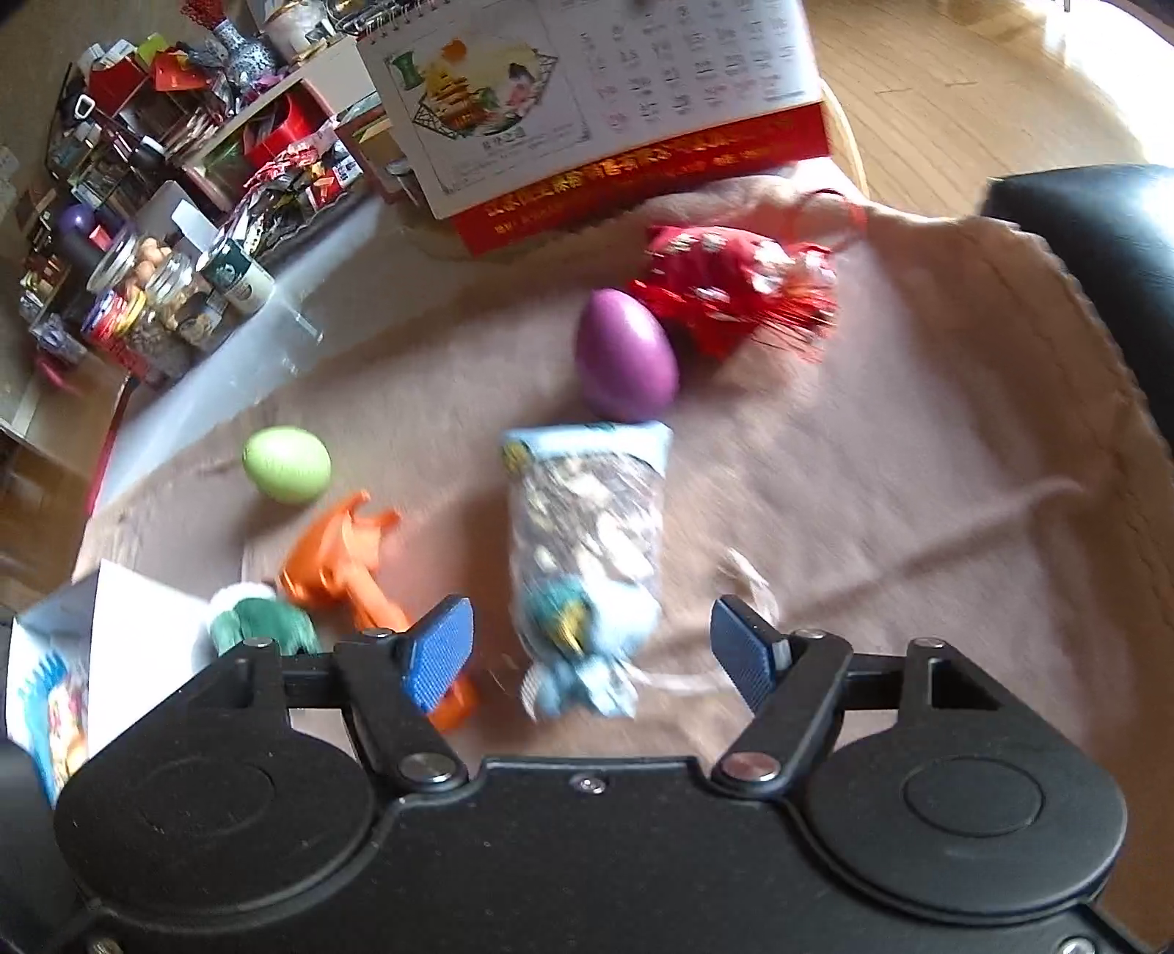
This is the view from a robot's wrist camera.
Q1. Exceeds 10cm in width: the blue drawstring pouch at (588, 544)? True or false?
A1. False.

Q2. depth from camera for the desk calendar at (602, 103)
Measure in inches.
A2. 8.9

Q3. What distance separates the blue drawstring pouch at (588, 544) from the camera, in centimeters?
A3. 19.8

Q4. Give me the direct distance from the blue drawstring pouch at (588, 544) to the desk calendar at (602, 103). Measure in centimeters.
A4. 21.6

